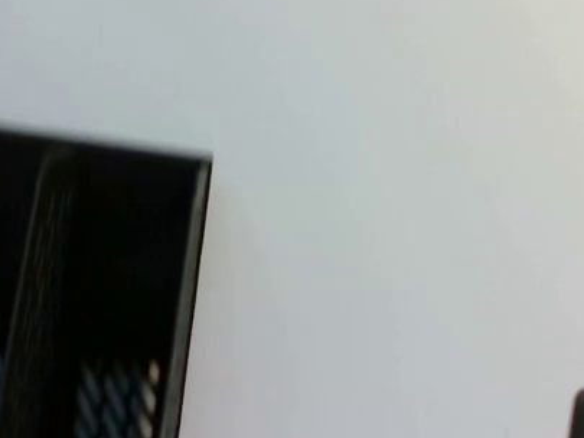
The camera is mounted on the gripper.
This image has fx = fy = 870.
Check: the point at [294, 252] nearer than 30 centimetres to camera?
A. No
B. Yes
A.
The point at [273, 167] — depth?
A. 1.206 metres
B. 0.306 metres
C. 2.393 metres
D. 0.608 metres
D.
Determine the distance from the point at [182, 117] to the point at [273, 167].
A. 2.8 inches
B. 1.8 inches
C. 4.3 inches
A.
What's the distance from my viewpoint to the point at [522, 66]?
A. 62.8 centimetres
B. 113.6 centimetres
A.
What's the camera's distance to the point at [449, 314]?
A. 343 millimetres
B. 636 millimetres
B.
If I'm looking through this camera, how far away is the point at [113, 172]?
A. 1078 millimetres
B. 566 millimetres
B.
